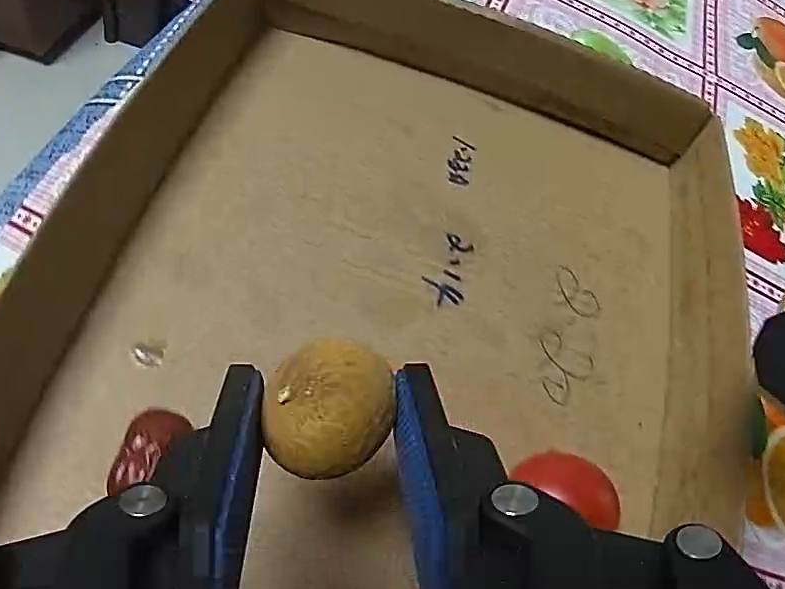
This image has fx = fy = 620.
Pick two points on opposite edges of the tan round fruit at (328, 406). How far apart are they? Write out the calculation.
Real size ≈ 2.7 cm
Opposite edges: (328, 339), (328, 477)
Size in the image = 477 - 339 = 138 px
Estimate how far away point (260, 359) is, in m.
0.181
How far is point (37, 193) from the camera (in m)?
0.212
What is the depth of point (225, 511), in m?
0.081
